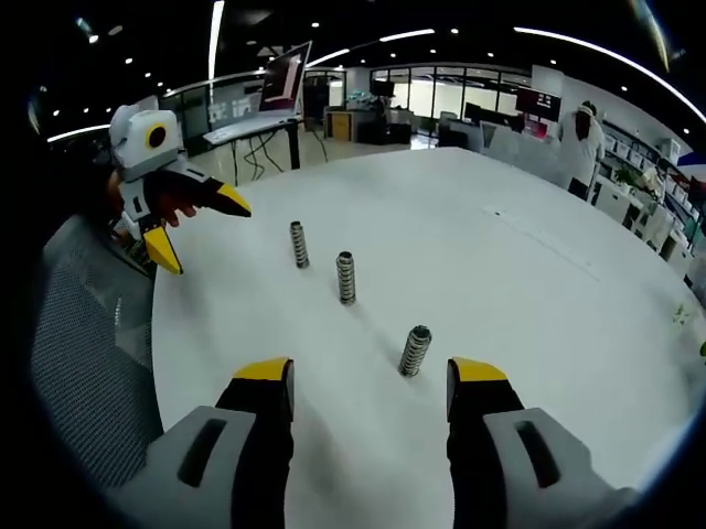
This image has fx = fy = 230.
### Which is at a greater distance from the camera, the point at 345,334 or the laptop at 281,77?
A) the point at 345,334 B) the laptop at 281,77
B

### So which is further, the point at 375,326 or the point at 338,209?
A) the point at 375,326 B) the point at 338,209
B

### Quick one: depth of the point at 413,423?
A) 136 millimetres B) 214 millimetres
A

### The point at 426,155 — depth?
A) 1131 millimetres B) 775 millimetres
B

